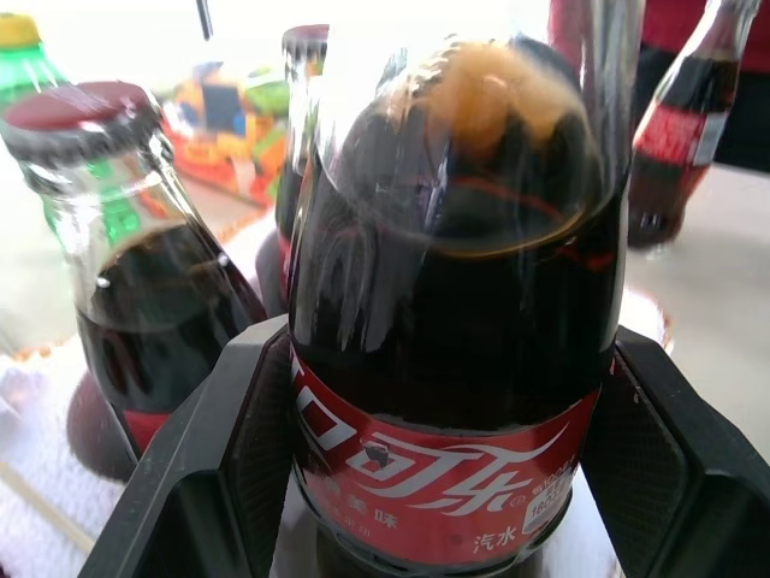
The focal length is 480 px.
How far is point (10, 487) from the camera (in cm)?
13.4
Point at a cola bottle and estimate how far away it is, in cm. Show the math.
Pixel: (680, 129)
Edges: (647, 107), (721, 133)
Size in pixels = √((721 − 647)² + (133 − 107)²) = 78 px
Physical size ≈ 5.1 cm
Depth = focal length × physical size / size in pixels = 480 × 5.1 / 78 = 31.4 cm
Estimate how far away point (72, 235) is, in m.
0.109
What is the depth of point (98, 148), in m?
0.098
